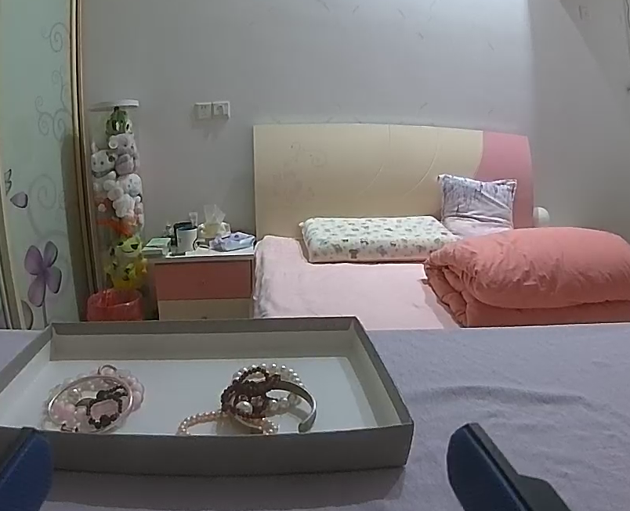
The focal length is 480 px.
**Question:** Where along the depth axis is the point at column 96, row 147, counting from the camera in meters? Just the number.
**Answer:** 2.09

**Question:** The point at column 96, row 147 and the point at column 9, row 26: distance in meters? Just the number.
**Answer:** 0.79

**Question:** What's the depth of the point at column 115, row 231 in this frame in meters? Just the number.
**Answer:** 2.16

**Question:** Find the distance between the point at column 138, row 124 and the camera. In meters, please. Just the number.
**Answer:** 2.23

